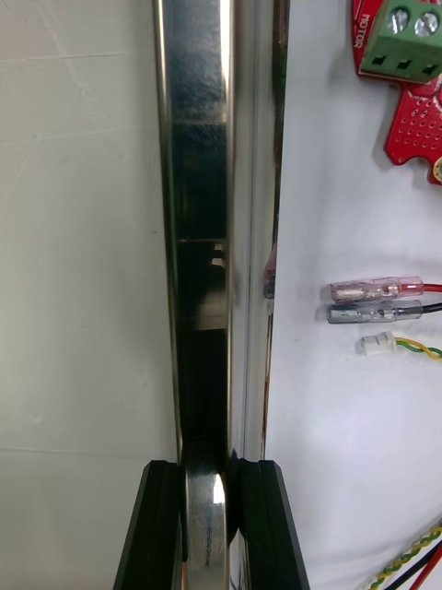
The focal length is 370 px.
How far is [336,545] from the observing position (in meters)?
0.203

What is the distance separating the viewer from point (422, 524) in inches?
7.67

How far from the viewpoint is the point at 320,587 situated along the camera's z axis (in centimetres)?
21.4
